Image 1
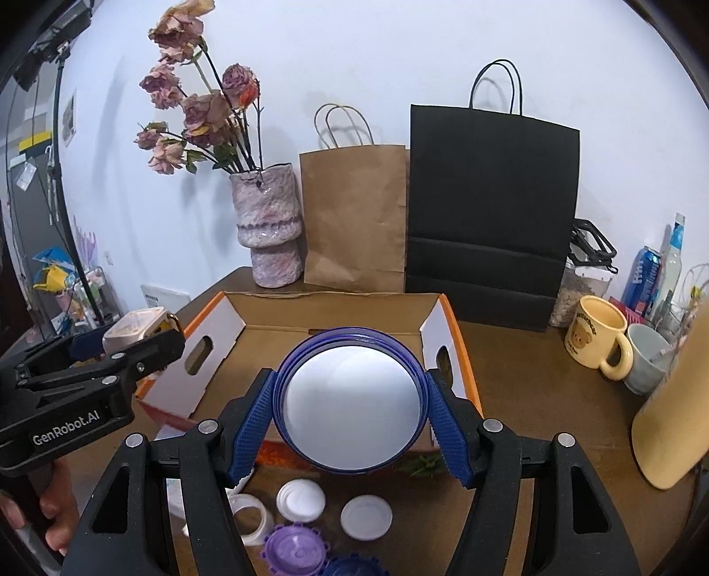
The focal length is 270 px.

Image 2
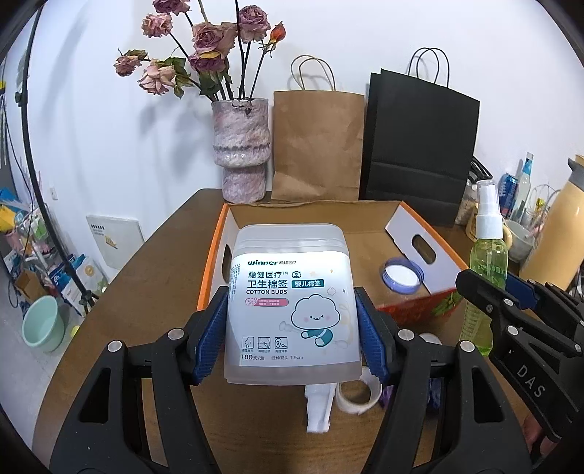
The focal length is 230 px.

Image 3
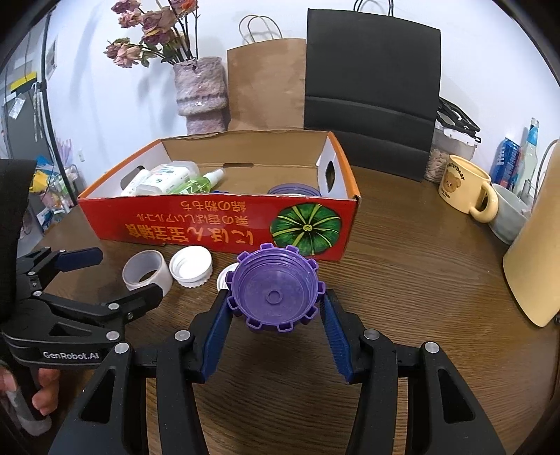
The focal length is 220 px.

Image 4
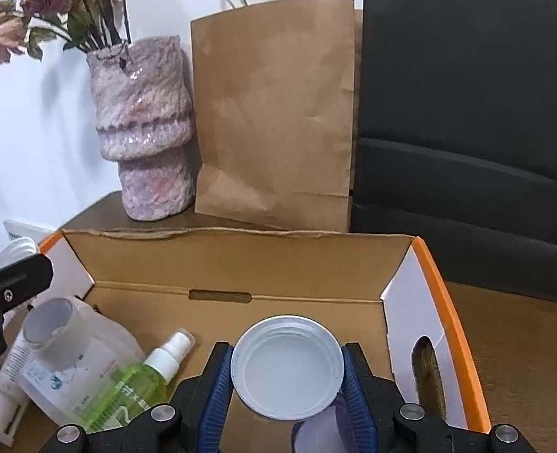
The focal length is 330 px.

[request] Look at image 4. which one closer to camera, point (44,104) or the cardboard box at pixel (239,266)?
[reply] cardboard box at pixel (239,266)
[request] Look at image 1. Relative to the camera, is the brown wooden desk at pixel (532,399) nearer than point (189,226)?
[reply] yep
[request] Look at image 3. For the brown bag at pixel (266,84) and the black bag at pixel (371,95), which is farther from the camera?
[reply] brown bag
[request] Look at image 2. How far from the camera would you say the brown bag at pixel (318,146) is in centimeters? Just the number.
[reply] 46.1
